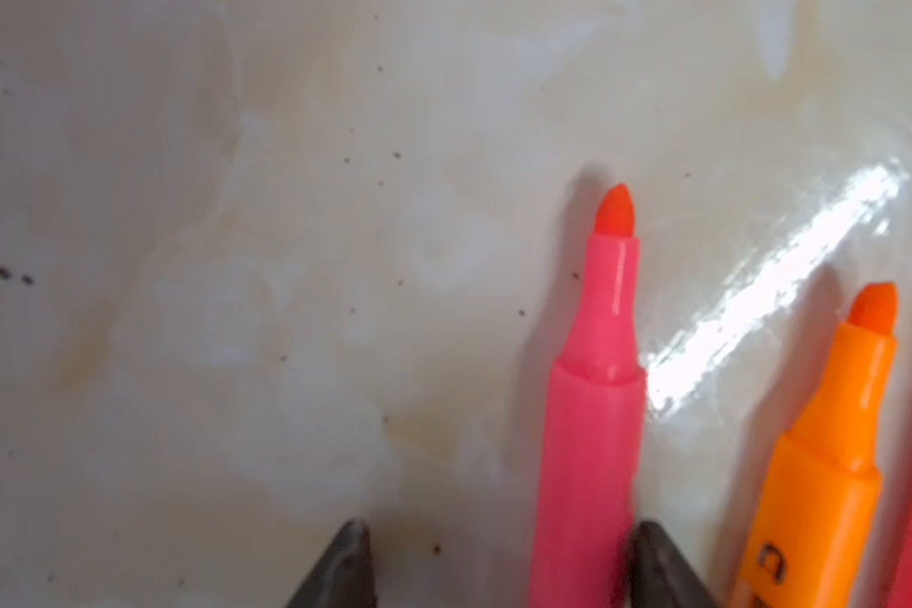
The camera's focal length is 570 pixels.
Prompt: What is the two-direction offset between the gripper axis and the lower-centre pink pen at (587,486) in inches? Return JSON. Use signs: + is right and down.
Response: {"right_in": 0.5, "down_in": -0.7}

